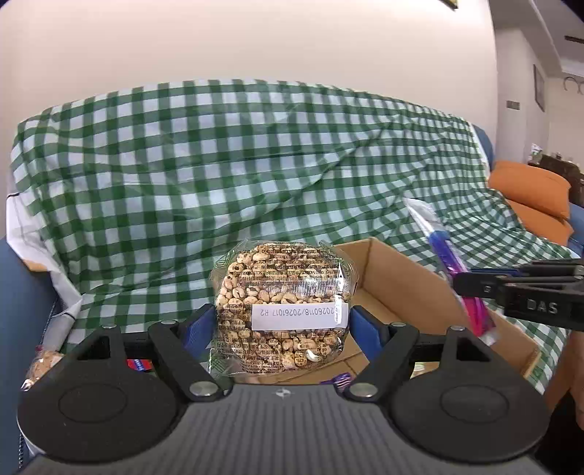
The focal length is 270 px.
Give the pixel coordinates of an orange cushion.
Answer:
[529,190]

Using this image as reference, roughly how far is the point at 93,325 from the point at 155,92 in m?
0.504

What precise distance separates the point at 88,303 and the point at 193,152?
1.280 feet

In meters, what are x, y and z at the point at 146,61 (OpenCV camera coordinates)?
(-0.375, -0.493, 0.537)

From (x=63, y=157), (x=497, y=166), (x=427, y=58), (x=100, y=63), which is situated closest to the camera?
(x=63, y=157)

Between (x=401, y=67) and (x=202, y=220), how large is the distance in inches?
39.22

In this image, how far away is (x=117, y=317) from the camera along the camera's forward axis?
41.3 cm

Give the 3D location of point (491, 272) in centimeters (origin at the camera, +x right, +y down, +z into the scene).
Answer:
(15.3, 2.1, 15.8)

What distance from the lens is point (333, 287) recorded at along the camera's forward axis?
0.144 meters

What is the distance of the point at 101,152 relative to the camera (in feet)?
1.487

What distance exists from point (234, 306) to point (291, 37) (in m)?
0.867

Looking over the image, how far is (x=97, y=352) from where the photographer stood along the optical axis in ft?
0.242

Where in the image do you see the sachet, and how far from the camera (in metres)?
[449,256], 0.207 metres

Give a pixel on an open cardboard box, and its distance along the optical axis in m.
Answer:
(394, 278), 0.423 m

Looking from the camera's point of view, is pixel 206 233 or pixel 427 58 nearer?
pixel 206 233

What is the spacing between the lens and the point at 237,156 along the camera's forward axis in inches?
23.40

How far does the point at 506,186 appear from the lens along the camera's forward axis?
3.132 ft

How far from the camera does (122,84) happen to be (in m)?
0.533

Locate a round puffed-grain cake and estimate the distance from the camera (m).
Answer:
(281, 307), 0.136 m

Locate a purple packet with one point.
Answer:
(339, 380)

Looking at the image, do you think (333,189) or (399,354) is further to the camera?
(333,189)

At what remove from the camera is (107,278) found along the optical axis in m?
0.503
